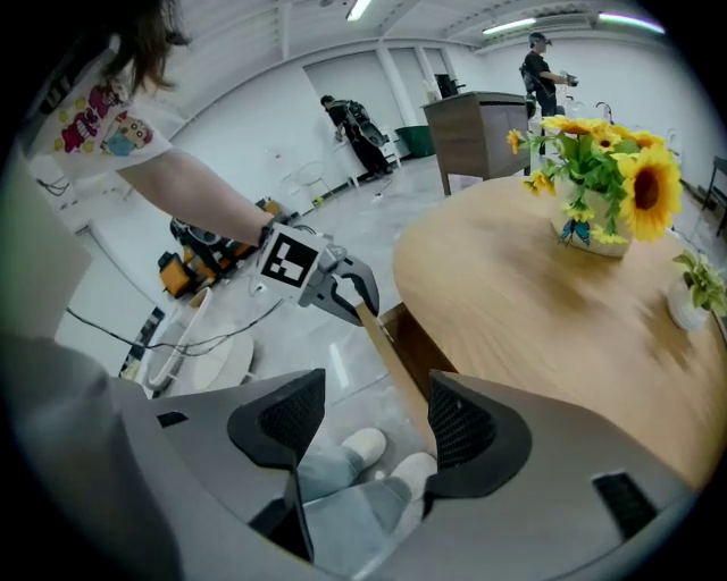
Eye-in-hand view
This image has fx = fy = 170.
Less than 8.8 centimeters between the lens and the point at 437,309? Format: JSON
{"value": false}
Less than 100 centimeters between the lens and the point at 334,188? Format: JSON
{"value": false}
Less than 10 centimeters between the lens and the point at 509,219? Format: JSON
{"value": false}
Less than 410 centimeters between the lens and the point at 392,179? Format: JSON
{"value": true}
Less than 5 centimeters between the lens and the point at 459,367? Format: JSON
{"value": false}
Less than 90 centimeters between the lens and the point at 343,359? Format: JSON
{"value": true}
